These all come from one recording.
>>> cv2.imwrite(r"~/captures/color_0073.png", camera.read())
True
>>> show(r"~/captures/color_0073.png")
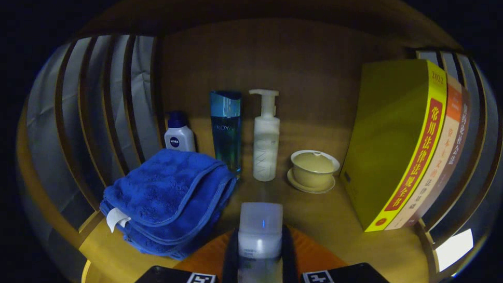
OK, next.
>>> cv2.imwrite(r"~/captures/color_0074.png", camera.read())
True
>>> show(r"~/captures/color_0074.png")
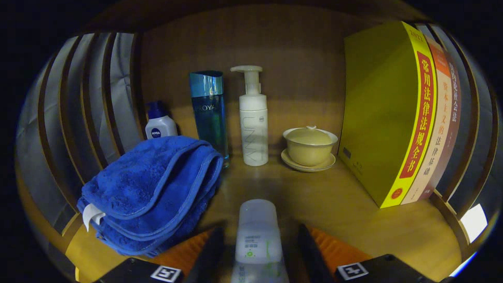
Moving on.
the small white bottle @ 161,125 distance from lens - 0.285 metres
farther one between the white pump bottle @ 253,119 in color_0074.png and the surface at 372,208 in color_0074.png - the white pump bottle @ 253,119 in color_0074.png
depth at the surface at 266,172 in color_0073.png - 0.303 metres
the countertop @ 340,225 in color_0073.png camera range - 0.193 metres
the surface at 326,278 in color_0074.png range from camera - 0.050 metres
